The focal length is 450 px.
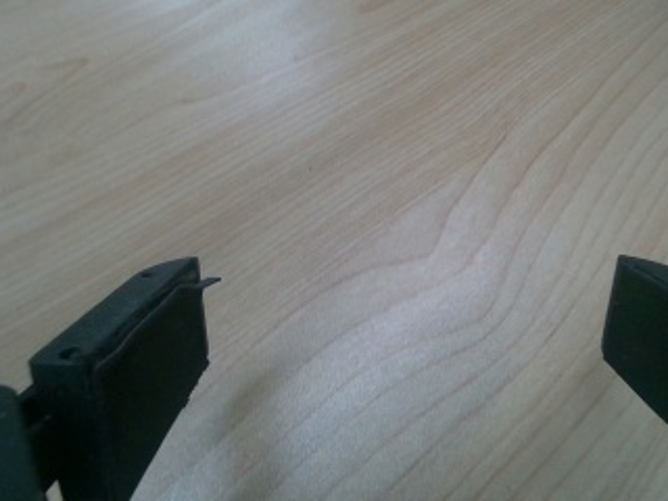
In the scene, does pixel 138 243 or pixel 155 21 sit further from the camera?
pixel 155 21

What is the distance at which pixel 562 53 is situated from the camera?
0.18 metres

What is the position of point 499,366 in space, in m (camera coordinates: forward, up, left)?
(0.119, -0.031, -0.045)

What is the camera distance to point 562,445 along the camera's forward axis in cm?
10.9

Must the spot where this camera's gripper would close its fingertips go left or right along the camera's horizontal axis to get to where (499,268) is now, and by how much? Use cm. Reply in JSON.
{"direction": "right", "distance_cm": 3.4}

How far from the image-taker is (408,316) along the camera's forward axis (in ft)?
0.42

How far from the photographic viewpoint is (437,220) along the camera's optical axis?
14.3 centimetres

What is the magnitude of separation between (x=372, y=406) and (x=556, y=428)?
0.152 feet

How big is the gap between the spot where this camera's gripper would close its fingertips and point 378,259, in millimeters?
25

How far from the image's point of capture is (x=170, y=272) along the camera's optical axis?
82mm

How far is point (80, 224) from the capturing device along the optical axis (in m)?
0.15

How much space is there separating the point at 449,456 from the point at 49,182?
0.15 meters

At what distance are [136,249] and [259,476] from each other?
0.08 metres

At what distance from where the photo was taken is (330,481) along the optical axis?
108 millimetres

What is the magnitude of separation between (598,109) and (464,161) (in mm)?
60

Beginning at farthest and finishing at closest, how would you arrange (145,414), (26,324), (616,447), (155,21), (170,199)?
(155,21) → (170,199) → (26,324) → (616,447) → (145,414)

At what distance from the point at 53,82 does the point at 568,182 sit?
19.9cm

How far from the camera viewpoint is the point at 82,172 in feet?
0.52

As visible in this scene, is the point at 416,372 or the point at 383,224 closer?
the point at 416,372

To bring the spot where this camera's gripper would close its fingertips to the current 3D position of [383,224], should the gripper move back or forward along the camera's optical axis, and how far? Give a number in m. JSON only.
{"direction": "forward", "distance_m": 0.031}

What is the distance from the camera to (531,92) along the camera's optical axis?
0.561 ft

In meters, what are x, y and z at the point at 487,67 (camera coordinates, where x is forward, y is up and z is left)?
(0.179, 0.074, -0.062)

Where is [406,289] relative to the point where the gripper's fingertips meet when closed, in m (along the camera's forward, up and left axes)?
(0.020, -0.005, -0.005)

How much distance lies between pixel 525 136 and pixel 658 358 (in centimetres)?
10.5

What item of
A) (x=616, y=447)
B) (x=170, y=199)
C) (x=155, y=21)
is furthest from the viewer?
(x=155, y=21)

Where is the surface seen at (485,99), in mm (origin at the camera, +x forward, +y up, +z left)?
(170, 58, -58)

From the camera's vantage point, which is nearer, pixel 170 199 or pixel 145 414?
pixel 145 414
